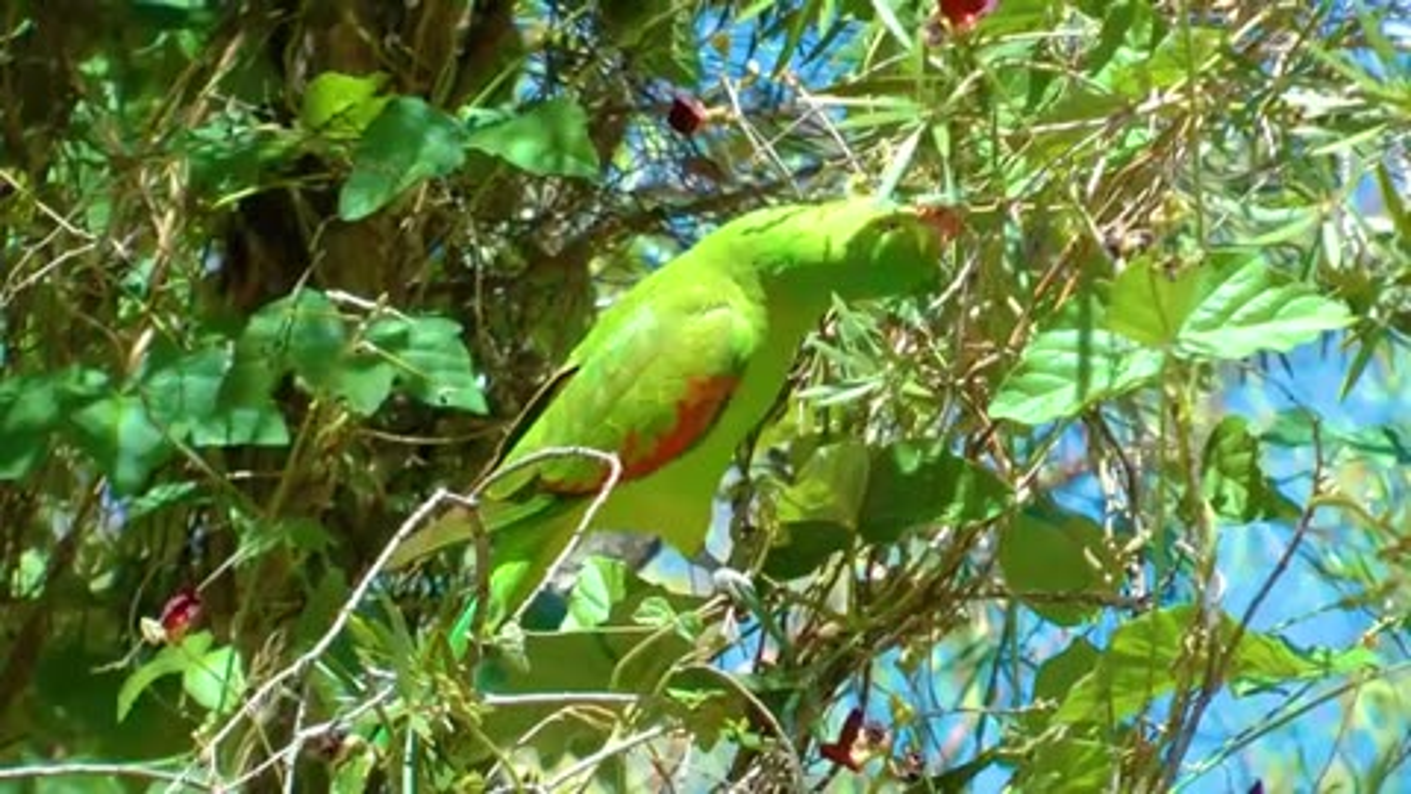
Does the sunlit leaf at (1253, 313) fit in 0.2 ft of space side to side? Answer yes or no. -> yes
Camera distance of the sunlit leaf at (1253, 313) in feet? Number only. -> 6.4
